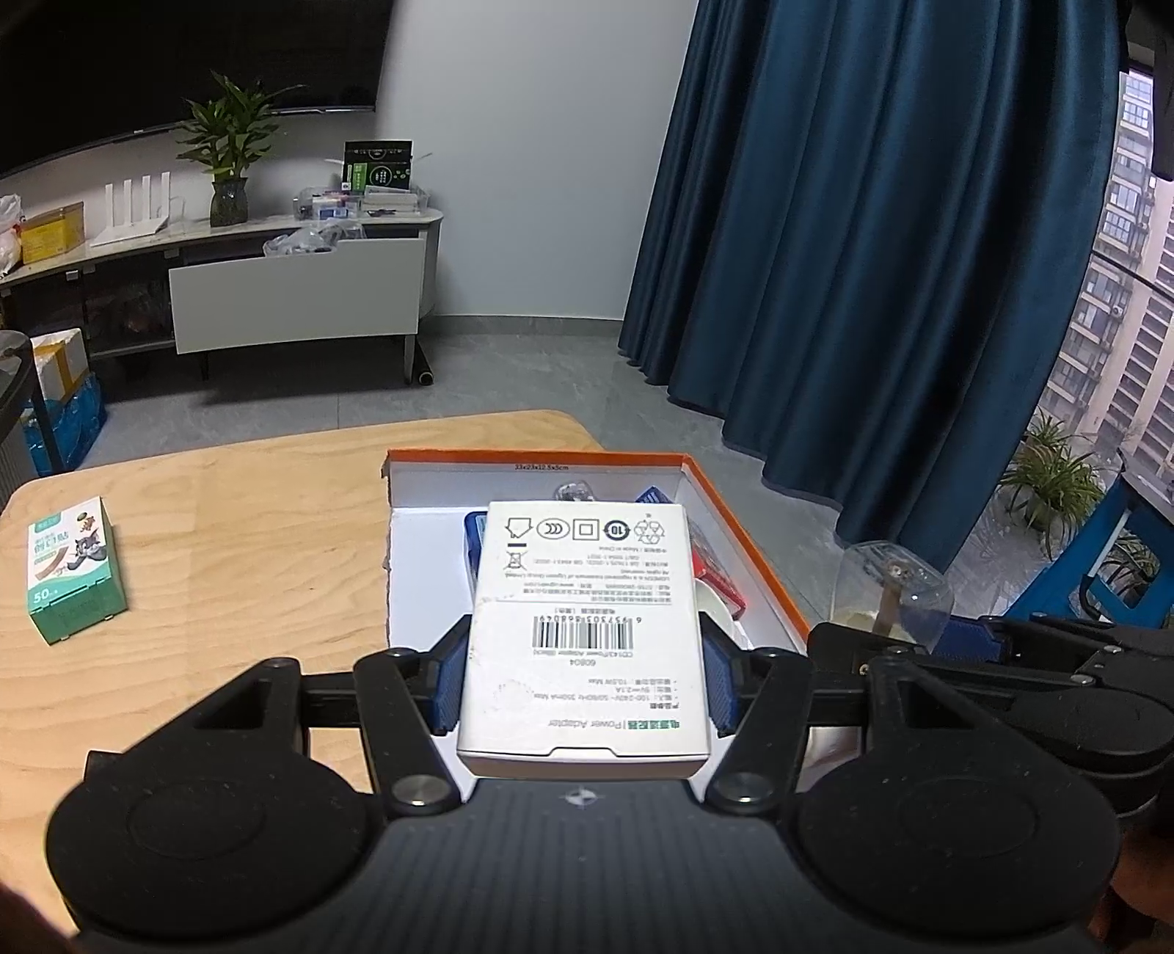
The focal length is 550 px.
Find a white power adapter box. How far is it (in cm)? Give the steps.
Position in the image: (585, 674)
Edge pixels: (469, 638), (700, 642)
Apparent size = √((700 − 469)² + (642 − 638)²) = 231 px
Physical size ≈ 5.6 cm
Distance = focal length × physical size ÷ apparent size = 550 × 5.6 ÷ 231 = 13.3 cm
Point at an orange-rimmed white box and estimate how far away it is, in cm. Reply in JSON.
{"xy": [434, 488], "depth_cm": 37.8}
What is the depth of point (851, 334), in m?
1.033
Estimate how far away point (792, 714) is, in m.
0.077
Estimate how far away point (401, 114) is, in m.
1.214
